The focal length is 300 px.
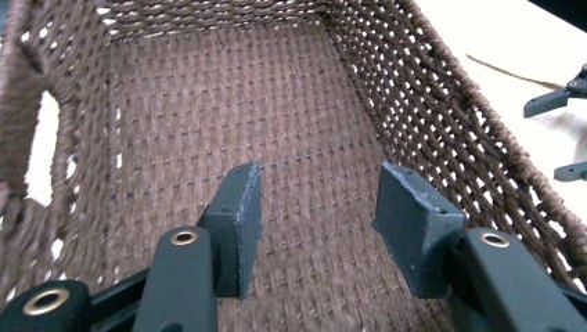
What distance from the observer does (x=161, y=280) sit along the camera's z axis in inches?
2.21

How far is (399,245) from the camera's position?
0.088 m

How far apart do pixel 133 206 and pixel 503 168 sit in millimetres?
254

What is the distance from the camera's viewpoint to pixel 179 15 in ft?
1.015

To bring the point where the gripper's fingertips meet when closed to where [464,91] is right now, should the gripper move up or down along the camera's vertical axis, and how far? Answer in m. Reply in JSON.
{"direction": "up", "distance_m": 0.055}

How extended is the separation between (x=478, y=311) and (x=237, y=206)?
5.8 cm

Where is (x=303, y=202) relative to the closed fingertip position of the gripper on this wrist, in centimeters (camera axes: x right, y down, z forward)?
(-0.1, 2.3, 13.7)

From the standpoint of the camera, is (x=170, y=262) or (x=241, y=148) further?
(x=241, y=148)

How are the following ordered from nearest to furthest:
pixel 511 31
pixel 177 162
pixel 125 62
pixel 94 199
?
pixel 94 199, pixel 177 162, pixel 125 62, pixel 511 31

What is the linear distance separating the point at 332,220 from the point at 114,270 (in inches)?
6.41

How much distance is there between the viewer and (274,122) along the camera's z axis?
0.285m

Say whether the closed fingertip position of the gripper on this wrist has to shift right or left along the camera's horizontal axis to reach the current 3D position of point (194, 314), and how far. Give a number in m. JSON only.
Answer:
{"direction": "left", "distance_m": 0.026}

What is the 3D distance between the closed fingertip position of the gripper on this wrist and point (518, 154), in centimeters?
12.6

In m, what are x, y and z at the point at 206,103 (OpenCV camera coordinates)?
(-0.083, -0.060, 0.286)

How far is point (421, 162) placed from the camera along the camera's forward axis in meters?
0.239

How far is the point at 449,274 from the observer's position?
0.073 meters

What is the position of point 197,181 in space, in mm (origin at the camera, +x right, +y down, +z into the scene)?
(-79, 13, 247)

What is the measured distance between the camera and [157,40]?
0.315 meters

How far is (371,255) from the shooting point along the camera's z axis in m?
0.235

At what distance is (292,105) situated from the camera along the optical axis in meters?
0.297

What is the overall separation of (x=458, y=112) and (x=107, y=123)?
27.7 cm

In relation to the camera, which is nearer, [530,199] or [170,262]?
[170,262]

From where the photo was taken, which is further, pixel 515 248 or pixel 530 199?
pixel 530 199

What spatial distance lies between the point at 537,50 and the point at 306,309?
0.473 m

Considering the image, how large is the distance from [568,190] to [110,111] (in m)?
0.452

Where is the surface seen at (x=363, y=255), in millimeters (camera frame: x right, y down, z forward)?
(55, 70, 235)

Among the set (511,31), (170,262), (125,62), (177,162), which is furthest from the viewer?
(511,31)
